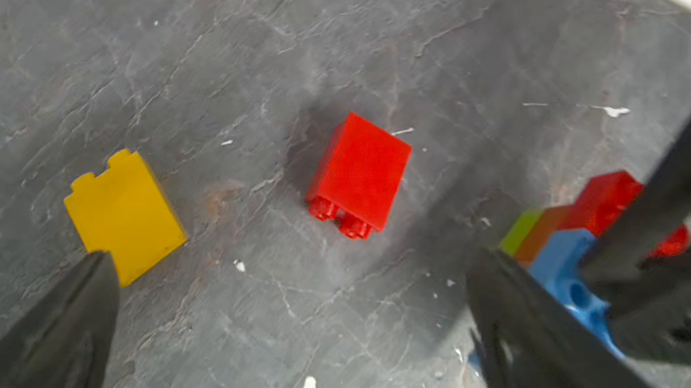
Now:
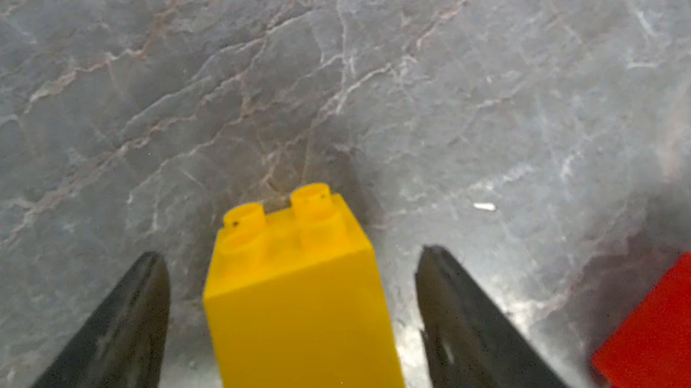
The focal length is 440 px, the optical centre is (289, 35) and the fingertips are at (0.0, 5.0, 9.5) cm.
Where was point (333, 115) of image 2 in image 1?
[135, 126]
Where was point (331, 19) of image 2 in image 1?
[123, 81]
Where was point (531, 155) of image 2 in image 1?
[244, 109]
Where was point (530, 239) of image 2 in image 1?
[255, 150]
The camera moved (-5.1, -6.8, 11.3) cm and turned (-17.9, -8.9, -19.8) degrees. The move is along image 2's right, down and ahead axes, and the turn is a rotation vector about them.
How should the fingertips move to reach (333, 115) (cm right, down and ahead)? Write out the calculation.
Match in image 1: (135, 126)
Lens distortion: small
Without the rotation = (135, 126) rotated by (17.9, 8.9, 19.8) degrees = (210, -55)
Parallax in y = -55 - 115 = -170 px
Pixels from centre = -55 - 35 = -90 px
Depth = (focal length * move down - pixels from centre * move ahead) / parallax = (440 * (-6.8) - (-90) * 11.3) / (-170) = (-2992 - (-1017)) / (-170) = -1975 / (-170) = 11.6 cm
Right of the camera = (x - centre x) * depth / focal length = (333 - 289) * 11.6 / 440 = 1.2 cm
Down from the camera = (y - centre y) * depth / focal length = (115 - 35) * 11.6 / 440 = 2.1 cm
From the fingertips = (right, down, depth) - fingertips = (1.2, 2.1, 11.6) - (0.0, 5.0, 9.5) = (1.2, -2.9, 2.1) cm
Between the fingers? no
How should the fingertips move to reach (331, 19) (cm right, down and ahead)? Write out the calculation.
Match in image 1: (123, 81)
Lens distortion: small
Without the rotation = (123, 81) rotated by (17.9, 8.9, 19.8) degrees = (210, -102)
Parallax in x = 210 - 331 = -121 px
Pixels from centre = 210 - 289 = -79 px
Depth = (focal length * move right - pixels from centre * move ahead) / parallax = (440 * (-5.1) - (-79) * 11.3) / (-121) = (-2244 - (-892.7)) / (-121) = -1351.3 / (-121) = 11.2 cm
Right of the camera = (x - centre x) * depth / focal length = (331 - 289) * 11.2 / 440 = 1.1 cm
Down from the camera = (y - centre y) * depth / focal length = (19 - 35) * 11.2 / 440 = -0.4 cm
From the fingertips = (right, down, depth) - fingertips = (1.1, -0.4, 11.2) - (0.0, 5.0, 9.5) = (1.1, -5.4, 1.7) cm
Between the fingers? no
